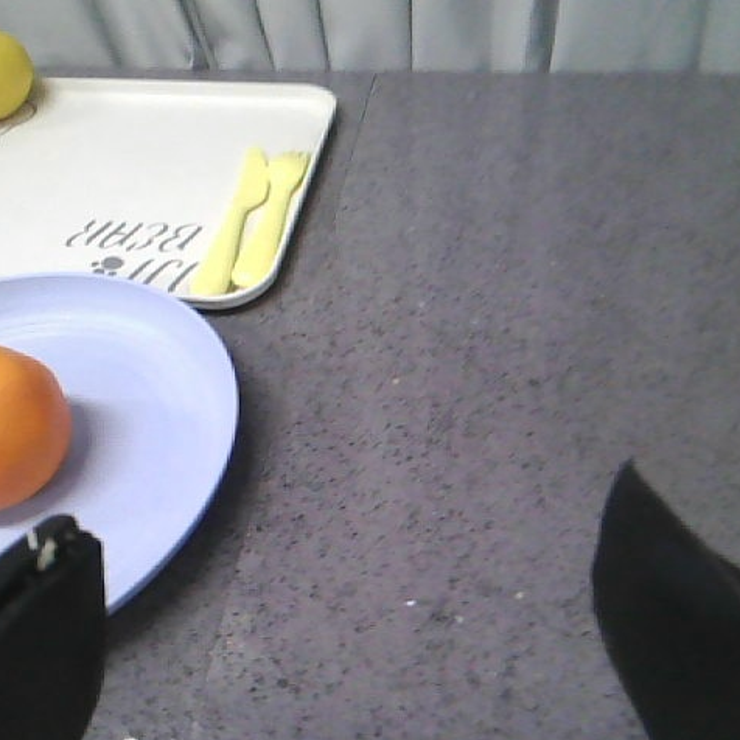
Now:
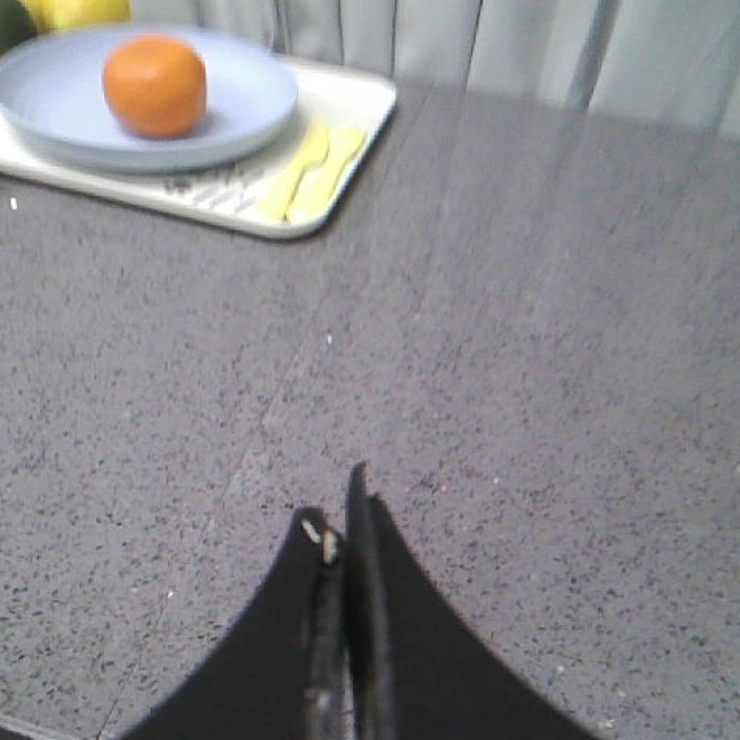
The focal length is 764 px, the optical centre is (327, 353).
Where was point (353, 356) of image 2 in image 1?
[331, 451]
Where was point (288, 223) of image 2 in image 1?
[234, 290]
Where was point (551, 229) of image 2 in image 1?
[532, 233]
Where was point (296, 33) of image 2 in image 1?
[217, 45]
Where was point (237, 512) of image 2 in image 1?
[222, 704]
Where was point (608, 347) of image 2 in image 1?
[621, 378]
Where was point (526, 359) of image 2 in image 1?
[529, 415]
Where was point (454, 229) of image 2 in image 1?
[424, 255]
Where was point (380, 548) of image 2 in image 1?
on the gripper
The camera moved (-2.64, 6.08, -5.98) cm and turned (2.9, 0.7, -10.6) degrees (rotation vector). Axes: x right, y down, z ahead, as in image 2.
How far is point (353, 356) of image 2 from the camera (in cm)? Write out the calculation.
Match in image 1: (331, 451)
Lens distortion: small
Corrected for the turn = (331, 451) rotated by (-2.9, -0.7, 10.6) degrees = (300, 489)
Parallax in y = 489 - 356 = 133 px
Pixels from centre = 489 - 353 = 136 px
Depth = (focal length × move down - pixels from centre × move ahead) / parallax = (764 × 6.08 - 136 × (-5.98)) / 133 = (4645.12 - (-813.28)) / 133 = 5458.4 / 133 = 41.0 cm
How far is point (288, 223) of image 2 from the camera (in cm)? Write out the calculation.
Match in image 1: (234, 290)
Lens distortion: small
Corrected for the turn = (234, 290) rotated by (-2.9, -0.7, 10.6) degrees = (234, 312)
Parallax in y = 312 - 223 = 89 px
Pixels from centre = 312 - 353 = -41 px
Depth = (focal length × move down - pixels from centre × move ahead) / parallax = (764 × 6.08 - (-41) × (-5.98)) / 89 = (4645.12 - 245.18) / 89 = 4399.94 / 89 = 49.4 cm
